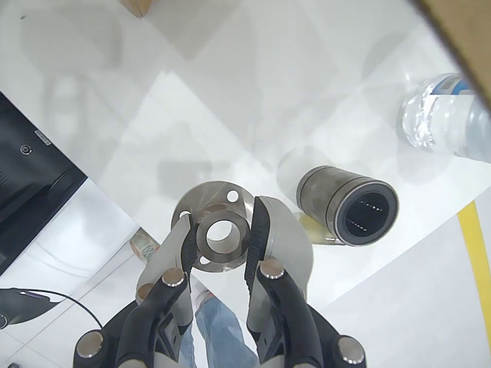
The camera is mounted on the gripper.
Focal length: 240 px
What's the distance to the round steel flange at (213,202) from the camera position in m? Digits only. 0.121
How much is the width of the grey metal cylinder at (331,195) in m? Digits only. 0.049
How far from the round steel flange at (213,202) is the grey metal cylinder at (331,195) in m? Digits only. 0.103
